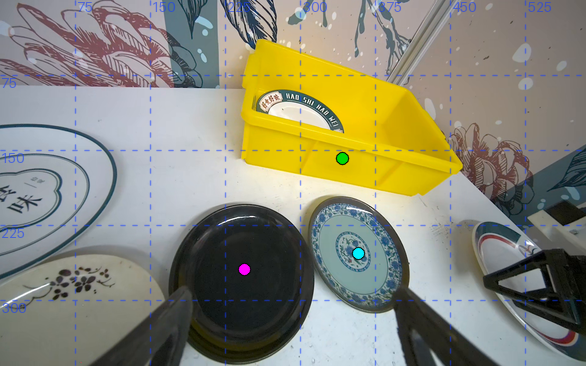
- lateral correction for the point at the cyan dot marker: right
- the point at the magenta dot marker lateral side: left
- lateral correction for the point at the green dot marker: right
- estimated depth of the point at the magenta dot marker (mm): 235
